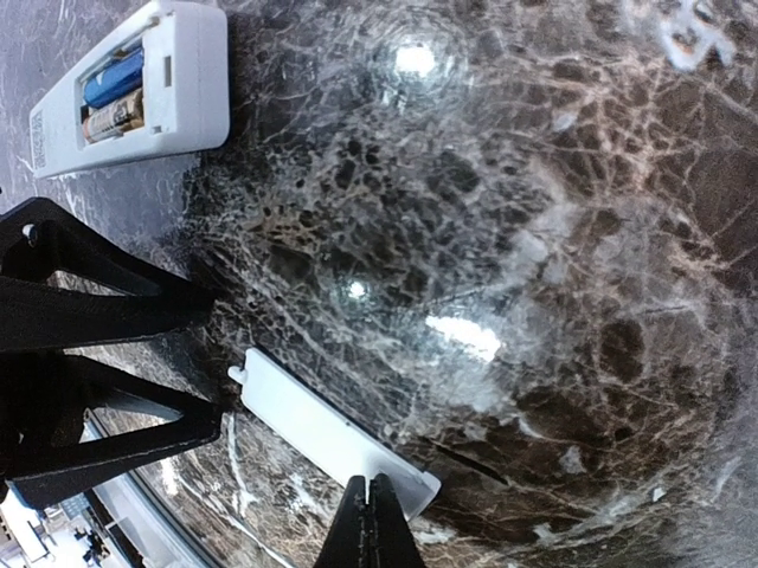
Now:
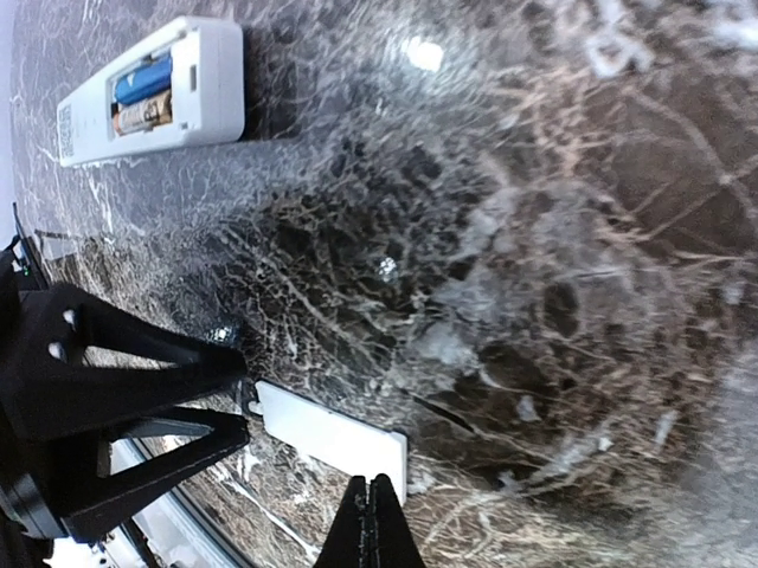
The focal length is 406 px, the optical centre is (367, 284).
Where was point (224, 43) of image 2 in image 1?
[204, 29]
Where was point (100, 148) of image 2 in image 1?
[71, 157]
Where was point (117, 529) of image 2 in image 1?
[110, 541]
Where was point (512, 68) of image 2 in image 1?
[567, 55]
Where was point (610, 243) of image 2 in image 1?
[684, 272]
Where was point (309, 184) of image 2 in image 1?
[309, 197]
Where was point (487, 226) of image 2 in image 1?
[535, 251]
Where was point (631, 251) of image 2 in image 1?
[708, 282]
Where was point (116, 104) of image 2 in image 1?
[86, 108]
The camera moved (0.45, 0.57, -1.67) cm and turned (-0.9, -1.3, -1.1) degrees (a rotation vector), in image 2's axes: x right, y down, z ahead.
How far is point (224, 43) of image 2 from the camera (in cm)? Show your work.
Match in image 1: (204, 29)
Lens distortion: too large to triangulate
Estimated depth ≈ 8.9 cm
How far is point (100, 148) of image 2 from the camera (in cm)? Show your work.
Match in image 1: (71, 157)
Lens distortion: too large to triangulate
Estimated depth ≈ 12.6 cm
